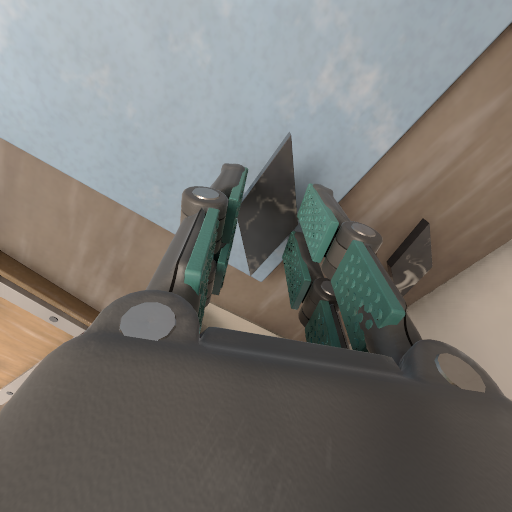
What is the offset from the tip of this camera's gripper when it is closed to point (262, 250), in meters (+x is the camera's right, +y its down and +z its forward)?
(-0.002, 0.009, 0.025)

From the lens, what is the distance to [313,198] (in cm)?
11.9

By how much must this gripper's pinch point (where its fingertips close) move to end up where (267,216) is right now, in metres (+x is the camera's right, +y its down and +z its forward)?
(0.001, -0.010, 0.012)

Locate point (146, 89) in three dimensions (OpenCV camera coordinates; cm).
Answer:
(-6.7, -10.1, 14.8)

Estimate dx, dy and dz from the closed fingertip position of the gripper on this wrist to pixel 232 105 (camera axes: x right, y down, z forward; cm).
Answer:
(-2.1, -8.1, 2.4)

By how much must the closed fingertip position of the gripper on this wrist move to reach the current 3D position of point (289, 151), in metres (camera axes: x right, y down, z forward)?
(0.010, -0.039, -0.009)

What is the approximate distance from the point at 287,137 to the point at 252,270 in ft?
0.269

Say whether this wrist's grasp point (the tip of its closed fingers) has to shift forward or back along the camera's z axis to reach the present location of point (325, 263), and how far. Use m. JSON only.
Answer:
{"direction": "back", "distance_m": 0.029}

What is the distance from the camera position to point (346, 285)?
8.3 cm

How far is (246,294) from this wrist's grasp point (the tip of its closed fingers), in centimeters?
14.1

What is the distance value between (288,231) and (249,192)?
0.108 feet

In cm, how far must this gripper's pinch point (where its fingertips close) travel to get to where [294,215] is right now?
2.2

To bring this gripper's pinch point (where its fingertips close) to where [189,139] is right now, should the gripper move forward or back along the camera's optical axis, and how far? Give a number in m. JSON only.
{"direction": "forward", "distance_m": 0.035}

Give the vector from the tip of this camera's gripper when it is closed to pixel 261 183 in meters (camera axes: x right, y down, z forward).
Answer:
(-0.003, -0.026, 0.001)

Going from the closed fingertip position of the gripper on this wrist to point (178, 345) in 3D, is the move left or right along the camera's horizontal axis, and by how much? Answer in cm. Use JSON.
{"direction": "left", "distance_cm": 1.7}

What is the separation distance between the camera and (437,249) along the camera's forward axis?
223mm

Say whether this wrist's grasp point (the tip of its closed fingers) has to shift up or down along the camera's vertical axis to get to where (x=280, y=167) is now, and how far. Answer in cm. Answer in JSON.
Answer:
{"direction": "up", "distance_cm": 3.2}

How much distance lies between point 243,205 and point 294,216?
0.030m

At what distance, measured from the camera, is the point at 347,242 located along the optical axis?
0.089m

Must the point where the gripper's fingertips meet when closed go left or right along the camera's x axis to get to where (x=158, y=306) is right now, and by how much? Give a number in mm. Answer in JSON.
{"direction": "left", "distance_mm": 22}
